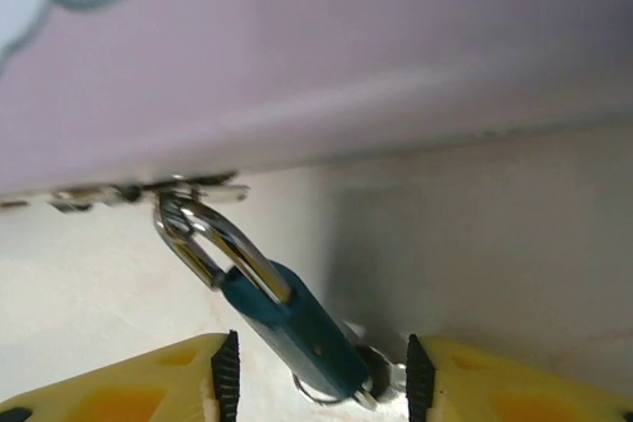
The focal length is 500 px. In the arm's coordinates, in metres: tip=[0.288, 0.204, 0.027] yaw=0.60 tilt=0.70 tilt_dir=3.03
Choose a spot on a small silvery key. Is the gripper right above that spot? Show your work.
Small silvery key: at (379, 381)
Going straight down, the gripper lands at: (329, 354)
Offset right in the image ≈ 0.003 m
Offset up in the image ≈ -0.009 m
Image right, in the arm's axes = (cos(yaw), sin(yaw)) = (cos(0.60), sin(0.60)) = (0.825, 0.565)
Image up, in the arm's axes = (-sin(yaw), cos(yaw)) = (-0.565, 0.825)
Move = offset right * image right + offset up * image up = 0.003 * (0.825, 0.565) + (-0.009) * (-0.565, 0.825) = (0.008, -0.006) m
Goal = tip + move = (0.288, 0.204) + (0.008, -0.006) = (0.296, 0.198) m
Distance to move = sqrt(0.008^2 + (-0.006)^2) = 0.010 m
Lined up (within 0.02 m)? 0.010 < 0.02, so yes
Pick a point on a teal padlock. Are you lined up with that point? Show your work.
Teal padlock: at (294, 327)
Going straight down, the gripper lands at: (329, 354)
Offset right in the image ≈ -0.004 m
Offset up in the image ≈ 0.007 m
Image right, in the arm's axes = (cos(yaw), sin(yaw)) = (cos(0.60), sin(0.60)) = (0.825, 0.565)
Image up, in the arm's axes = (-sin(yaw), cos(yaw)) = (-0.565, 0.825)
Move = offset right * image right + offset up * image up = -0.004 * (0.825, 0.565) + 0.007 * (-0.565, 0.825) = (-0.007, 0.004) m
Goal = tip + move = (0.288, 0.204) + (-0.007, 0.004) = (0.281, 0.208) m
Distance to move = sqrt((-0.007)^2 + 0.004^2) = 0.008 m
Lined up (within 0.02 m)? 0.008 < 0.02, so yes
